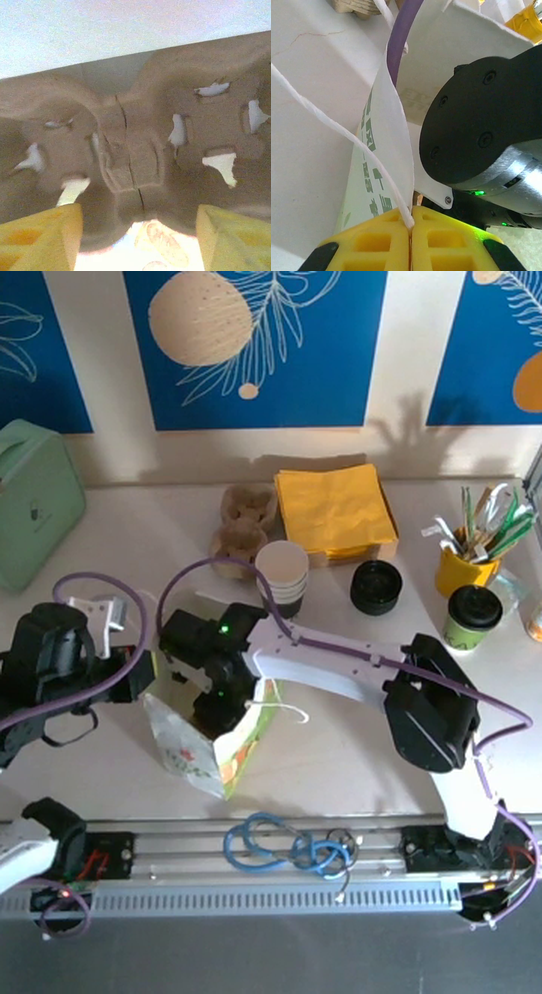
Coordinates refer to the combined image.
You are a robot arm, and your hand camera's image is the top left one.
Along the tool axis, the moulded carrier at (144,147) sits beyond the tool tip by 1.2 inches.
